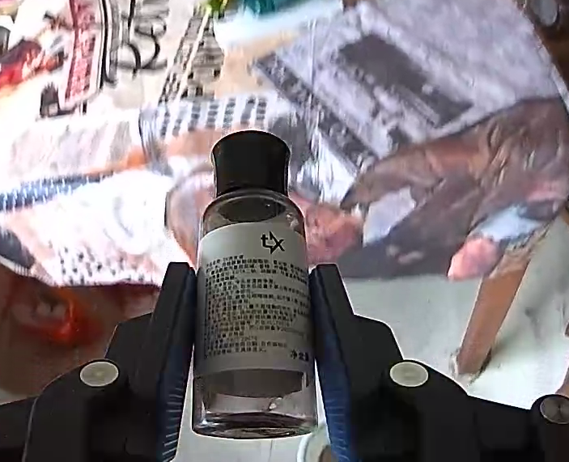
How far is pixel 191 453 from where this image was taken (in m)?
0.991

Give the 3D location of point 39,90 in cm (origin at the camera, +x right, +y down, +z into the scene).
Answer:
(-33.2, -18.4, 59.6)

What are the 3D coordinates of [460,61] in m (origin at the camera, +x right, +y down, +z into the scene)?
(0.181, -0.166, 0.462)

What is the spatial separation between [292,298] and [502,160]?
336 mm

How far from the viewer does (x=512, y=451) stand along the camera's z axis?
7.0 centimetres

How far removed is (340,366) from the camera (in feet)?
0.296

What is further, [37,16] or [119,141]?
[37,16]

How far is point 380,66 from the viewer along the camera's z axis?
480mm

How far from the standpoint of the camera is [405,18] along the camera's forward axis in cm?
52.1

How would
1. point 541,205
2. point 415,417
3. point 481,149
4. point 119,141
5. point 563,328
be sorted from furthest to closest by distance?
point 563,328 > point 119,141 > point 541,205 > point 481,149 > point 415,417

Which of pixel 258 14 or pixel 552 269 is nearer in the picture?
pixel 258 14

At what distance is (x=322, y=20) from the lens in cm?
54.9

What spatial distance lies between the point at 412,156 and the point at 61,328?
89.6 cm

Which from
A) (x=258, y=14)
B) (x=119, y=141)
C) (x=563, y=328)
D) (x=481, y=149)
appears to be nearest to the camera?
(x=481, y=149)

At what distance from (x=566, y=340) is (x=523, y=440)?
42.60 inches

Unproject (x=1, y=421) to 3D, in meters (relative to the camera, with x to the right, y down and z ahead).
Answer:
(-0.046, 0.034, 0.070)

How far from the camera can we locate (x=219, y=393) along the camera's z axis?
0.102 m

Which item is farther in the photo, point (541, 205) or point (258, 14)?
point (258, 14)

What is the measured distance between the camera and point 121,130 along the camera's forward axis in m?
0.506

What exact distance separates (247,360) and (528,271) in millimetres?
1126

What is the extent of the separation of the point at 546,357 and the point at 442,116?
0.780 meters

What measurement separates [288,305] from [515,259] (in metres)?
0.476

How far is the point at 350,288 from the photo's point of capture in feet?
3.764
